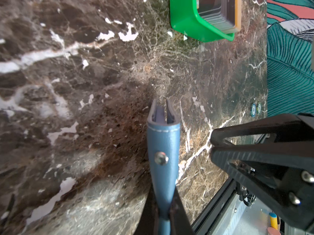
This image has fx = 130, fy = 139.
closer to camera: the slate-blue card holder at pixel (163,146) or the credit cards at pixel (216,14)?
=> slate-blue card holder
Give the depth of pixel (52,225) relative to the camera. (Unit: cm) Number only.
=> 9.7
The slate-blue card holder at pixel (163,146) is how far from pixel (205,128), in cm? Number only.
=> 17.1
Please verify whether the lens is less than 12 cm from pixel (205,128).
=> no
